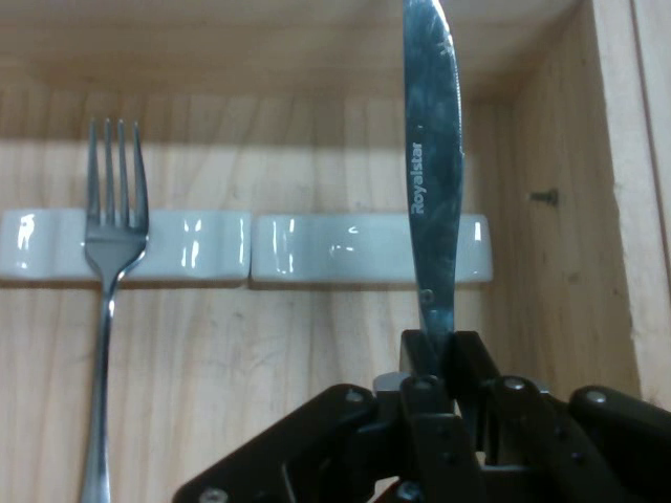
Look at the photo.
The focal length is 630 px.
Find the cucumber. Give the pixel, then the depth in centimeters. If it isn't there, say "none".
none
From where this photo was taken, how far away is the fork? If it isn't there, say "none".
The distance between the camera and the fork comes out to 28.7 centimeters.
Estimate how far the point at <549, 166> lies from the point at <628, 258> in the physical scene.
A string stretched from the point at <628, 258> to the point at <549, 166> would measure 7.3 centimeters.
